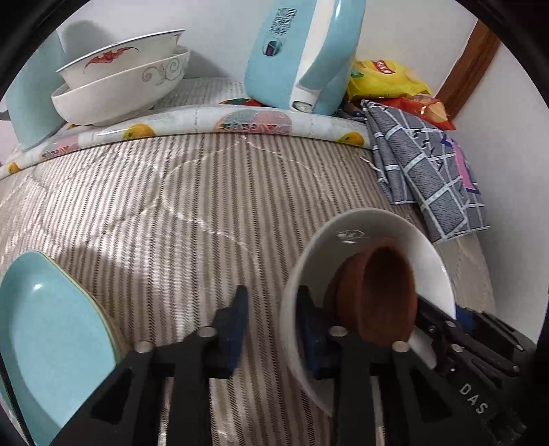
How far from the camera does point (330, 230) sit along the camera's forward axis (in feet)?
0.354

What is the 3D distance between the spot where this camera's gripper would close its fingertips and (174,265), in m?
0.069

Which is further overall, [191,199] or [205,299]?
[191,199]

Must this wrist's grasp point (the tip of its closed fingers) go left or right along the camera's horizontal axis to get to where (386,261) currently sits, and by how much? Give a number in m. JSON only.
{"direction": "right", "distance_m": 0.069}

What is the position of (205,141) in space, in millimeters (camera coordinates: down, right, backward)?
(-100, -68, -194)

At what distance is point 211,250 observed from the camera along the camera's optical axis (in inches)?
5.74

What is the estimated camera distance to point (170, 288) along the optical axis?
0.127 meters

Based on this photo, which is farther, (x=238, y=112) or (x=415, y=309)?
(x=238, y=112)

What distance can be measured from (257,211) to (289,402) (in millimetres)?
145

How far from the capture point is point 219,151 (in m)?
0.191

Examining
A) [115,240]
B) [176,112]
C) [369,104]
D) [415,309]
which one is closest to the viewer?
[415,309]

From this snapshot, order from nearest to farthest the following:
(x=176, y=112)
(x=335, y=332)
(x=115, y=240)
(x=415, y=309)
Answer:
(x=335, y=332), (x=415, y=309), (x=115, y=240), (x=176, y=112)

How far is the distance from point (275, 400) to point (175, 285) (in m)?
0.102

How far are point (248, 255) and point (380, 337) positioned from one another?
106 mm

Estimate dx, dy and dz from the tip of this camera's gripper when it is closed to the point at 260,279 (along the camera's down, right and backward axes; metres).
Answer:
(-0.006, -0.007, -0.014)

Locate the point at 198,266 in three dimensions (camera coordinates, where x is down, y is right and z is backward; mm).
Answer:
(19, -50, -138)

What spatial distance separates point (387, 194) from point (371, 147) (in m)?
0.071

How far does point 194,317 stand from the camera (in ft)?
0.402

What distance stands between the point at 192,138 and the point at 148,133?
49 mm

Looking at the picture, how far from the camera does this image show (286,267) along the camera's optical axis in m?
0.152

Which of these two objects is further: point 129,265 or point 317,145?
point 317,145

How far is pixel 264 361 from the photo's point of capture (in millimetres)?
119

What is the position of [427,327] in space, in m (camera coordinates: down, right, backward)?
(0.056, 0.098, -0.097)

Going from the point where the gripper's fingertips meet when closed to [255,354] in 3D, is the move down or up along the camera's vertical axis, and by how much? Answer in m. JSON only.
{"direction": "down", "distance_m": 0.039}

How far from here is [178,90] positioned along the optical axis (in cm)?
23.8

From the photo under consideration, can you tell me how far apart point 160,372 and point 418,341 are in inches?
5.99

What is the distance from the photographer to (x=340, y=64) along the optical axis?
139mm
